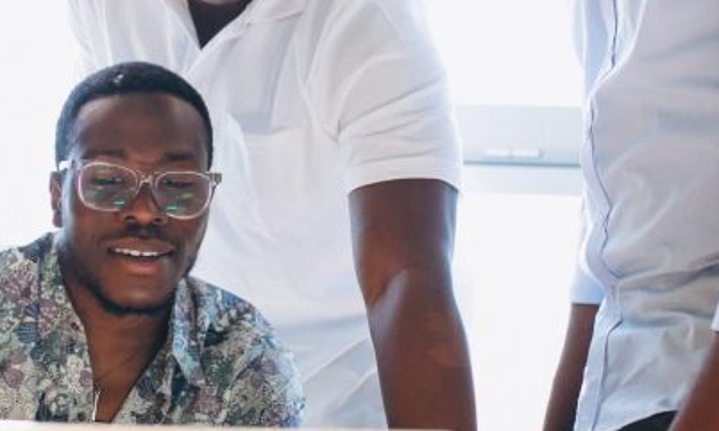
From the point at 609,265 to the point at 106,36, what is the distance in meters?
0.83

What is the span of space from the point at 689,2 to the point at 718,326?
0.33 meters

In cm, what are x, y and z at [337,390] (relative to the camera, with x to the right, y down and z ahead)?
(-3, 23, 213)

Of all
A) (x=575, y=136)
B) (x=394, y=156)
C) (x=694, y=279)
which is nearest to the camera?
(x=694, y=279)

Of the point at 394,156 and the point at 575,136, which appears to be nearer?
the point at 394,156

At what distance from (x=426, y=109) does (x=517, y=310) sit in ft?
4.25

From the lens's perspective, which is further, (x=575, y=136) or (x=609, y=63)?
(x=575, y=136)

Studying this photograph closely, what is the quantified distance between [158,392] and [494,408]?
1.39 m

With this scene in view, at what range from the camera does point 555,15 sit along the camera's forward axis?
3129 millimetres

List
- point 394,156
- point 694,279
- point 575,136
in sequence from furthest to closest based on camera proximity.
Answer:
1. point 575,136
2. point 394,156
3. point 694,279

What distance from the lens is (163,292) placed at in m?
1.84

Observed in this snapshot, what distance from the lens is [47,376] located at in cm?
178

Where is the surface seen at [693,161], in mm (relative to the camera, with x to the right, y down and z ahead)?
(322, -53, 1568)

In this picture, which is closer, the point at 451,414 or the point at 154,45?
the point at 451,414

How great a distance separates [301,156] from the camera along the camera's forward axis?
2069 mm

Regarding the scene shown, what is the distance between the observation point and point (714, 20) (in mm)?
1526

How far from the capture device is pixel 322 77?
6.56ft

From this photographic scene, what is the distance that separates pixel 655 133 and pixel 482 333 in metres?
1.58

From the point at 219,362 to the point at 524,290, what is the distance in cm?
137

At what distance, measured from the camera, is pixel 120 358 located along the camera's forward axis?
1.87 meters

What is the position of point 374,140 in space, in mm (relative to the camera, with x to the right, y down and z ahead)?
(18, -90, 1892)

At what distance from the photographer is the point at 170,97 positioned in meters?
1.90

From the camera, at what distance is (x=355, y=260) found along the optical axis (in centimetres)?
193
